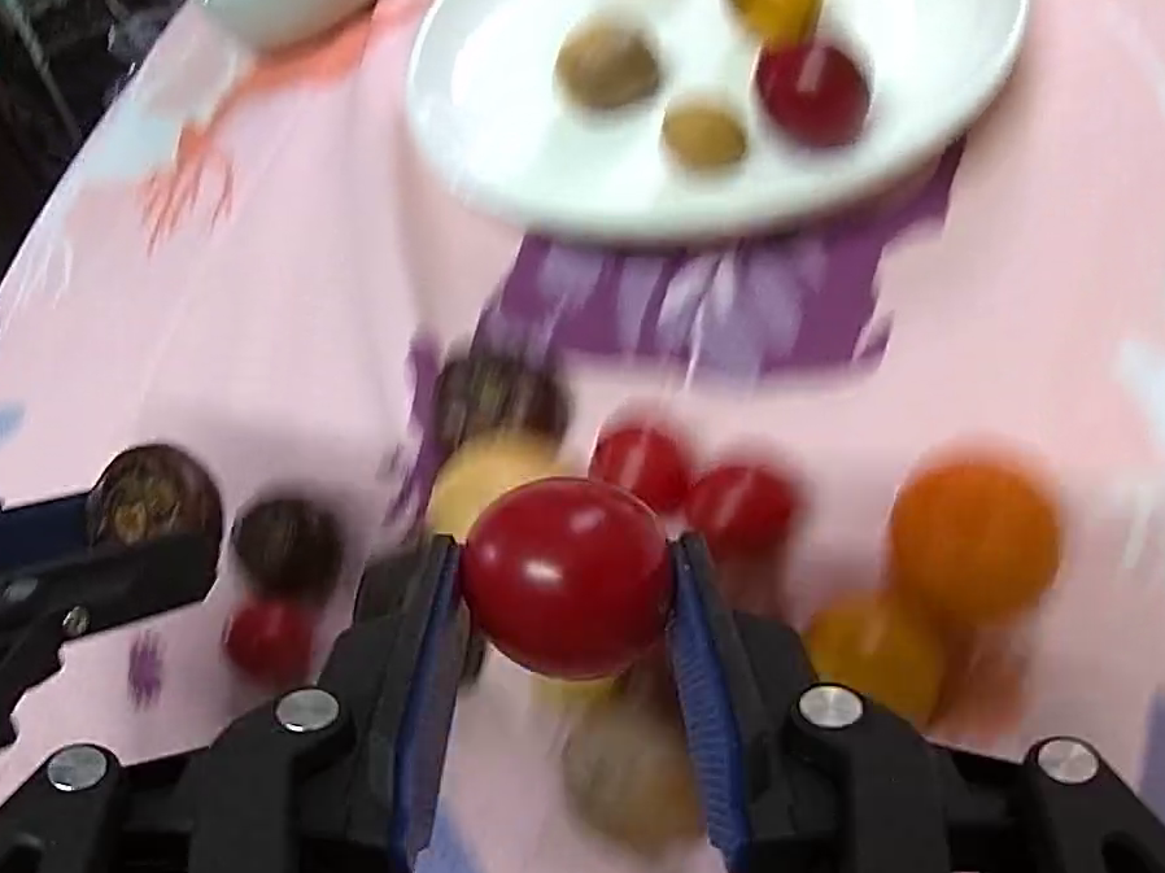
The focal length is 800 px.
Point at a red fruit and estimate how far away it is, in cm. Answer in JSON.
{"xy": [567, 577], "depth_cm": 11.2}
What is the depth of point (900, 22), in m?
0.273
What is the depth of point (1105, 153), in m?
0.219
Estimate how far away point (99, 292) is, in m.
0.389
